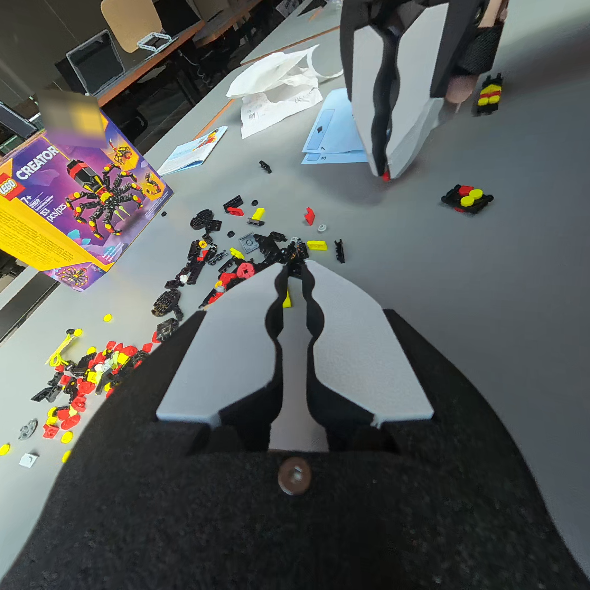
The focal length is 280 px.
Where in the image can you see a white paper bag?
[277, 77]

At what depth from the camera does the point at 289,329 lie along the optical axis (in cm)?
20.2

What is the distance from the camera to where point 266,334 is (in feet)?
0.279

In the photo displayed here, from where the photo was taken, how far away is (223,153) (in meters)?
0.444

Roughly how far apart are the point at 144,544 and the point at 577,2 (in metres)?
0.546

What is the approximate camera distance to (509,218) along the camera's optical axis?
18.1 cm

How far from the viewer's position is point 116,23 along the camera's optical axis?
5.100 feet

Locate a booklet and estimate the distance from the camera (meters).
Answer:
(194, 149), 0.493 meters

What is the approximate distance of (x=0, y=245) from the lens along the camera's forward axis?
298 mm

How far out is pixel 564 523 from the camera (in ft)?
0.346

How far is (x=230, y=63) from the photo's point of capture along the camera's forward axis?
3040mm

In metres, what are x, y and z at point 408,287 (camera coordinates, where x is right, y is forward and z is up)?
(0.075, 0.184, 0.006)

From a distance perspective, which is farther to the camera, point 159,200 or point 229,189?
point 159,200

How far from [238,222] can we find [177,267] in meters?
0.083

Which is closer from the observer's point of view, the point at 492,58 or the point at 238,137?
the point at 492,58

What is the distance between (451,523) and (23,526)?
0.957ft

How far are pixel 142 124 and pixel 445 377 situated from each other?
2.936 metres

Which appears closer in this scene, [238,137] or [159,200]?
[159,200]

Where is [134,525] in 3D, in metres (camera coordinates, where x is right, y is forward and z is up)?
(-0.025, 0.045, -0.036)
